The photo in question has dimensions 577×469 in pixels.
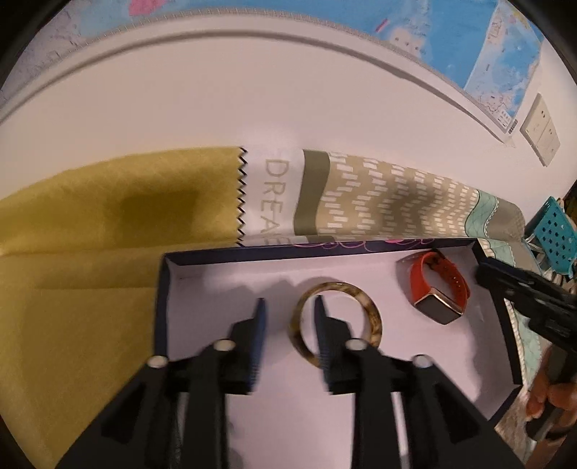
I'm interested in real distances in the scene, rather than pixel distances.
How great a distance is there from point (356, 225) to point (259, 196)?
0.11 metres

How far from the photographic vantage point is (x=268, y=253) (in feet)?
0.44

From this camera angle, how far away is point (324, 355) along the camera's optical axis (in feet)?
0.27

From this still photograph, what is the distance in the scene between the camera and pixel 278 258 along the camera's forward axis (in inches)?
5.43

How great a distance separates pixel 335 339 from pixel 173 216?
0.521 ft

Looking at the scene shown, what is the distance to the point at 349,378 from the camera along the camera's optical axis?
67mm

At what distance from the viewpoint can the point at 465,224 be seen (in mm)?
279

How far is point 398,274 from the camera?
0.17m

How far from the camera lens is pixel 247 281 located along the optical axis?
5.47 inches

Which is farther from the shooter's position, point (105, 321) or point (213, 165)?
point (213, 165)

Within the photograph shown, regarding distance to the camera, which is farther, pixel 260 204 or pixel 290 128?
pixel 260 204

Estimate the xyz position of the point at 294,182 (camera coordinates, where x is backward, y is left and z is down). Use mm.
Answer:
(-181, -4, -56)

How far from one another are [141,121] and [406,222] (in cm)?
29.7

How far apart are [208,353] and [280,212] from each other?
148 millimetres

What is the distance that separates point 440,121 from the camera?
0.16 metres

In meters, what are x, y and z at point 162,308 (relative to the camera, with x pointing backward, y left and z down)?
(-0.101, 0.068, 0.032)

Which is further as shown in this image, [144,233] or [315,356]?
[144,233]

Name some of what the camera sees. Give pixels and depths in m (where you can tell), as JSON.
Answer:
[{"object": "tortoiseshell bangle", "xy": [371, 310]}, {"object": "yellow cloth", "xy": [90, 235]}, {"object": "orange smartwatch", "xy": [438, 285]}, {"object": "white floor", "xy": [223, 289], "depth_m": 0.134}, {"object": "teal perforated basket", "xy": [555, 231]}, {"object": "wall socket", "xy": [539, 130]}]
